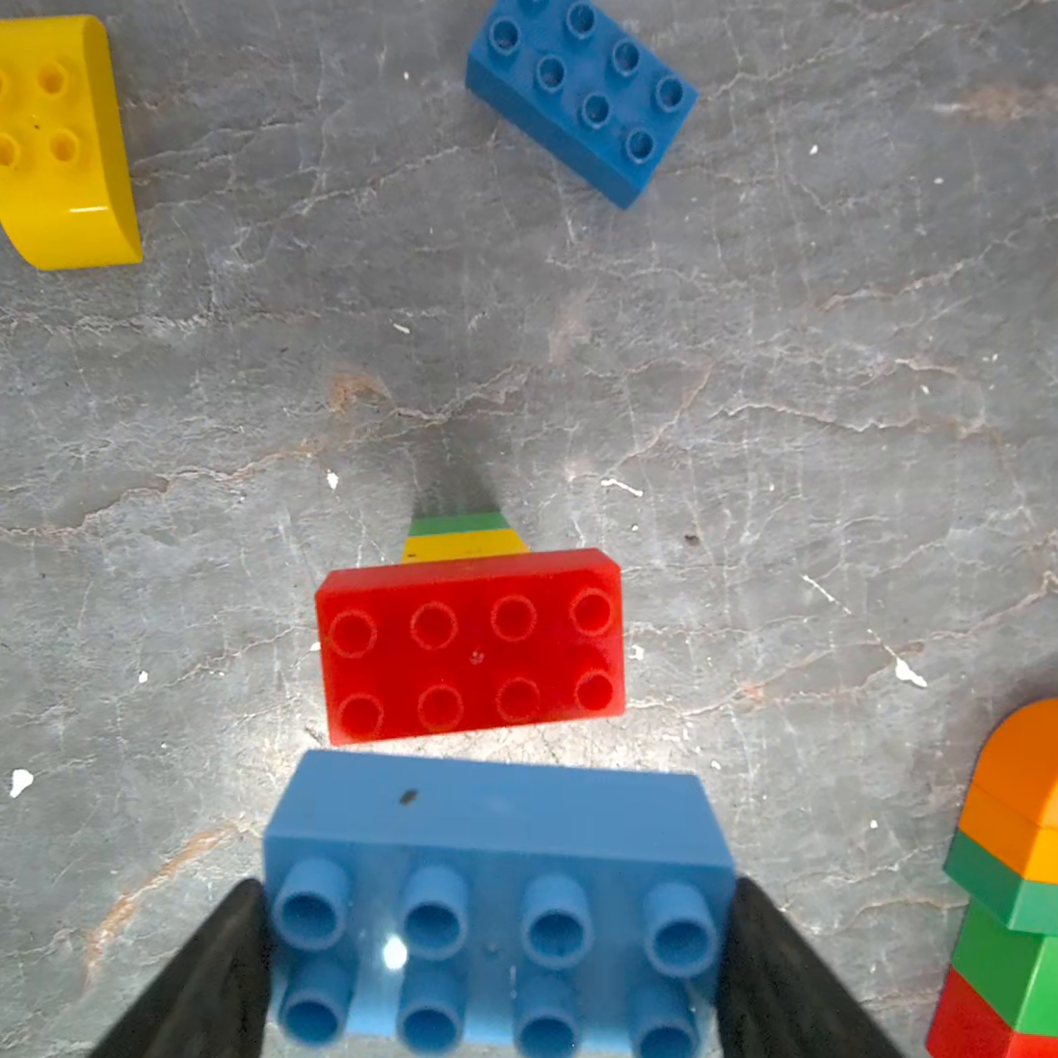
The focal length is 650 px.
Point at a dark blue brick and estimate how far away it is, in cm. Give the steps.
Pixel: (580, 74)
Endpoints: (489, 11), (667, 152)
Apparent size = sqrt((667 - 489)**2 + (152 - 11)**2) = 227 px
Actual size ~ 6.3 cm
Distance from the camera = focal length * actual size / apparent size = 650 * 6.3 / 227 = 18.0 cm
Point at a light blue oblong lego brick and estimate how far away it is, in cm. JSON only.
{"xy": [496, 912], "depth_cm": 8.6}
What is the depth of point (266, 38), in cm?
19.8
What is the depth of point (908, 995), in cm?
27.4
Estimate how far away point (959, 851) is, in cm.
26.1
